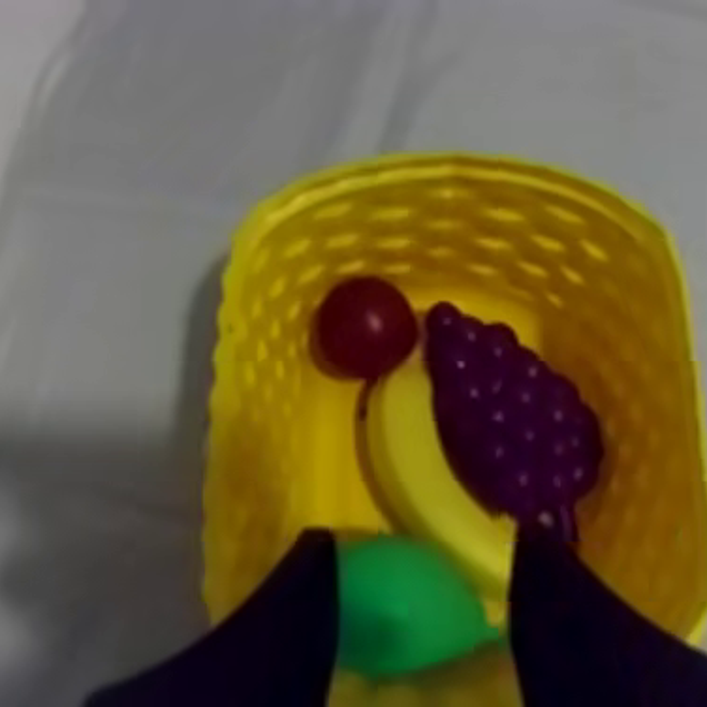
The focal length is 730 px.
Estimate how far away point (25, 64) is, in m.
0.483
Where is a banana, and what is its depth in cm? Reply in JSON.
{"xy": [412, 471], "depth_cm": 34.0}
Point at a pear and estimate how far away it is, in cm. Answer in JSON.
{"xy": [407, 608], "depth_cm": 29.5}
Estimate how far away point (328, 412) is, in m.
0.383
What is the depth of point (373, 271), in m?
0.379
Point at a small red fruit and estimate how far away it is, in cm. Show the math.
Pixel: (365, 324)
Opposite edges: (340, 377), (388, 283)
Size in pixels = √((388 - 340)² + (377 - 283)²) = 106 px
Real size ≈ 5.4 cm
Depth = focal length × real size / size in pixels = 730 × 5.4 / 106 = 37.2 cm
